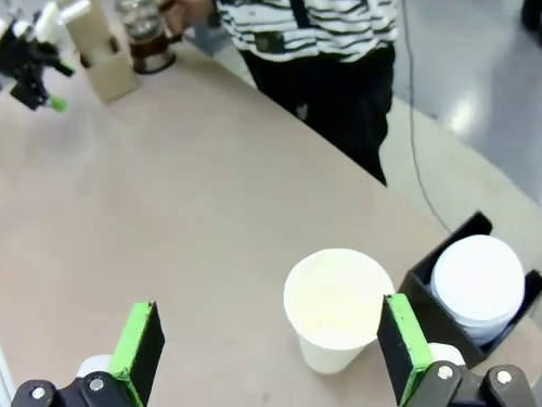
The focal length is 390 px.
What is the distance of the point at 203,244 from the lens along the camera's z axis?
0.537 m

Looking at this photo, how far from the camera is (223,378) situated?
428 millimetres

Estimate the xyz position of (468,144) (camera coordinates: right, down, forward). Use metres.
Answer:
(0.990, -0.291, 1.789)

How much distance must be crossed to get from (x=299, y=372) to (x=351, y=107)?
45.4 centimetres

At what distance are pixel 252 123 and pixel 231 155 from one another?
0.081 meters

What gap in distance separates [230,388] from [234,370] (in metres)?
0.022

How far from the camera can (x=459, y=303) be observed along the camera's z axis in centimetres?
31.3

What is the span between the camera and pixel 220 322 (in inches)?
18.48

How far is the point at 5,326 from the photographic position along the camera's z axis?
1.560 feet

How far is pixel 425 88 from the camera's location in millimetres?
2058

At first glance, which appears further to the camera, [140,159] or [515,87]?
[515,87]

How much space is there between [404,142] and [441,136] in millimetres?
214

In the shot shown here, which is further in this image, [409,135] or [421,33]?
[421,33]

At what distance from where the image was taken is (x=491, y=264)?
322mm

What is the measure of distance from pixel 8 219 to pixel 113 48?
0.435 meters

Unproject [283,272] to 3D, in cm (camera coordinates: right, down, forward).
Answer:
(1.6, 8.9, 50.3)

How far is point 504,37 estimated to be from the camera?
2383mm

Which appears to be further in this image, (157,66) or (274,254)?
(157,66)

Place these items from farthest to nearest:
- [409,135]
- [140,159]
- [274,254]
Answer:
[409,135] > [140,159] > [274,254]

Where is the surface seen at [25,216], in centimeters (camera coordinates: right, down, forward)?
(-42.5, 2.2, 59.3)

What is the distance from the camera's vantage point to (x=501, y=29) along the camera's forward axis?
2.459 m

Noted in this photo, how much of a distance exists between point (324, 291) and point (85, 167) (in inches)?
19.39

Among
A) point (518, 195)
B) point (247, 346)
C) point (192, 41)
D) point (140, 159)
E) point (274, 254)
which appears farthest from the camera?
point (192, 41)
